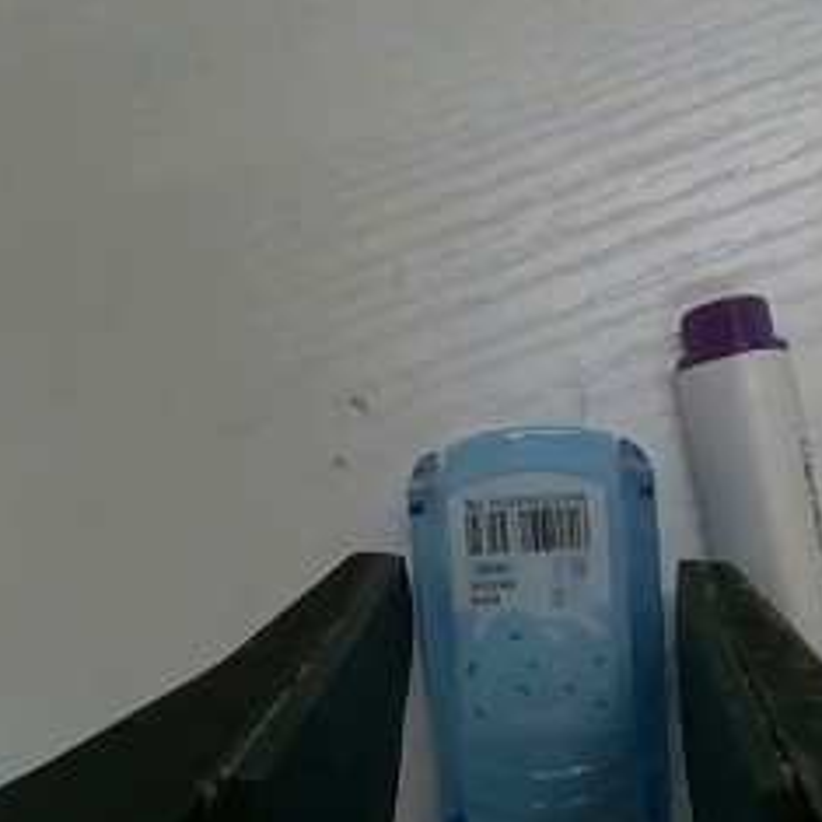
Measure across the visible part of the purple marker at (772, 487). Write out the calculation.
True size ≈ 1.3 cm
Endpoints: (700, 502), (813, 480)
Size in pixels = √((813 - 700)² + (502 - 480)²) = 115 px
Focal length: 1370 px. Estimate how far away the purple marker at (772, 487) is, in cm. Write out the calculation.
Depth = focal length · true size / size in pixels = 1370 · 1.3 / 115 = 15.5 cm
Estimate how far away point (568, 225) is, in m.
0.161
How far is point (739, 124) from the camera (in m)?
0.162
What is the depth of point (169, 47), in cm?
16.4
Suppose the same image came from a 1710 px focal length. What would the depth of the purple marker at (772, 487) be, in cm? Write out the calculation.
Depth = focal length · true size / size in pixels = 1710 · 1.3 / 115 = 19.3 cm
